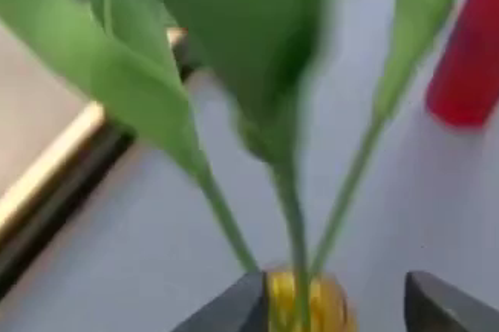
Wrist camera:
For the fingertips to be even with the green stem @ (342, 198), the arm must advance 20.6 cm.
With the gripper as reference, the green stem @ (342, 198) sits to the right.
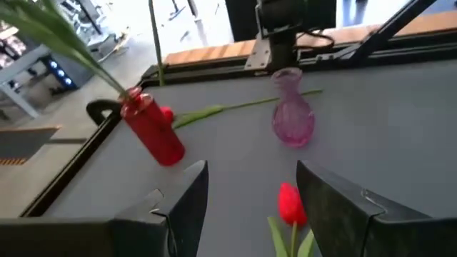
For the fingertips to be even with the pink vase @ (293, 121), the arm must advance 19.5 cm.
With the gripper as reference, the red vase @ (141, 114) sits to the left.
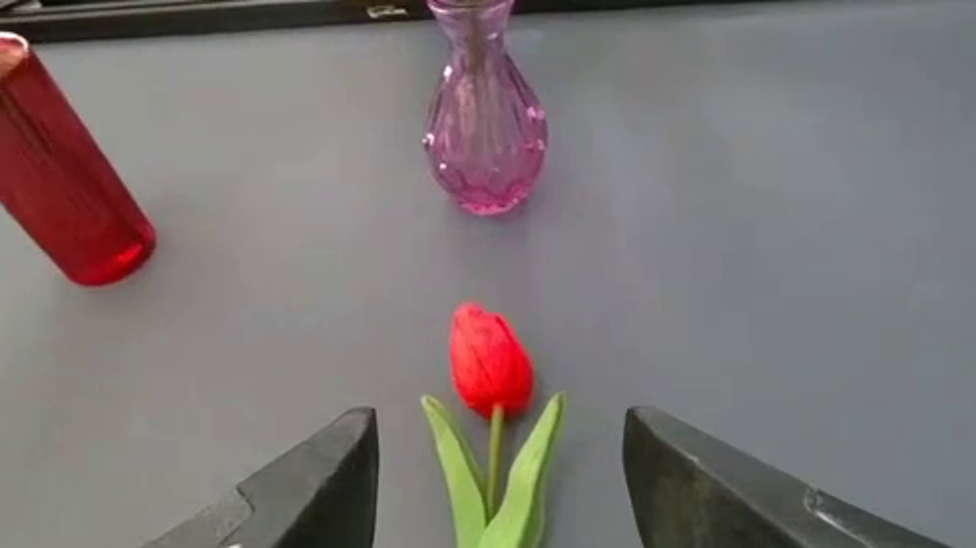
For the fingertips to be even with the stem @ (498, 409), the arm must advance 12.7 cm.
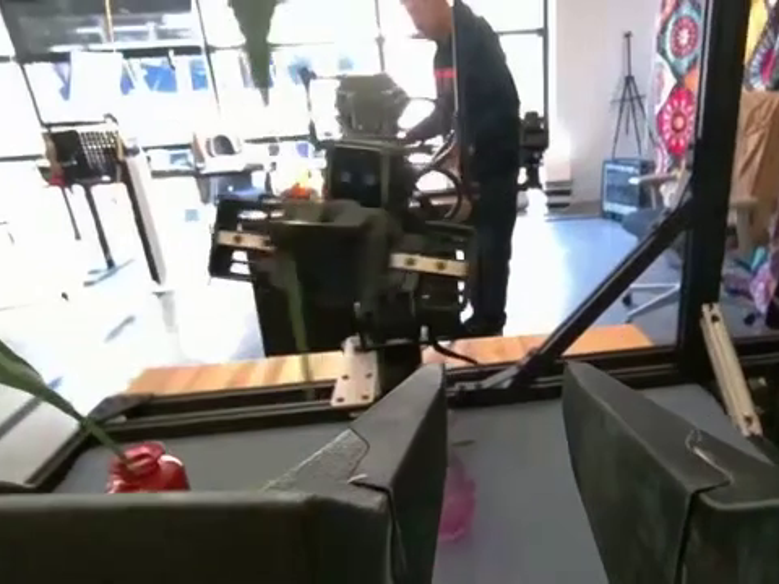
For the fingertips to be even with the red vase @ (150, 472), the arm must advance 20.2 cm.
